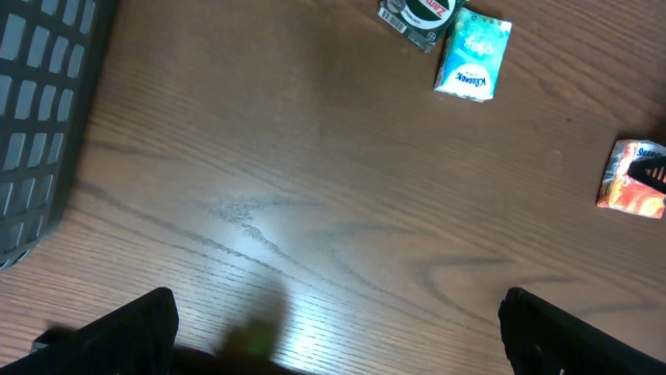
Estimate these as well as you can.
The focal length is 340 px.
Question: what in-plane offset gets the end effector aligned with the teal packet at pixel [480, 32] in the wrist cam view
Answer in inches. A rough figure will do.
Answer: right: 5 / up: 3

Question: What's the remaining forward stroke to the teal packet at pixel [480, 32] (inches)? A rough figure will do. Leave out the unit.
Answer: 11

